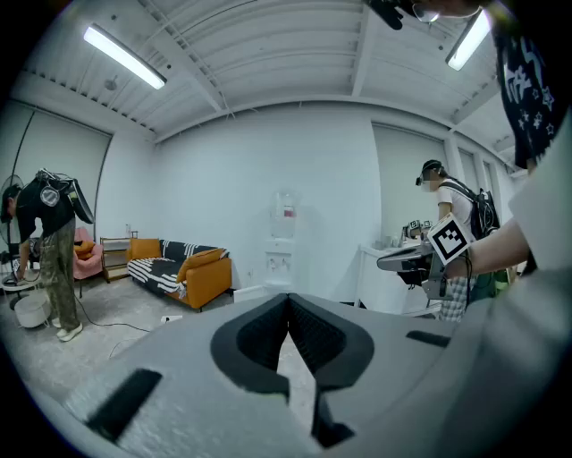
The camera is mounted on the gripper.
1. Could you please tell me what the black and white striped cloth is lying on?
The orange sofa
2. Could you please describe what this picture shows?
A wide fisheye view from a gripper shows a bright white room with an orange sofa, a water dispenser against the wall, and several people standing around, some wearing backpack-like gear.
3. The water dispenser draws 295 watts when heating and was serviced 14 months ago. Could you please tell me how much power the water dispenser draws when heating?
The water dispenser draws 295 watts when heating.
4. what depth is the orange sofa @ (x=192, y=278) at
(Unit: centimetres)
104 cm.
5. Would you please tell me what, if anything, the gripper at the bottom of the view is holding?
The gripper does not appear to be holding anything.
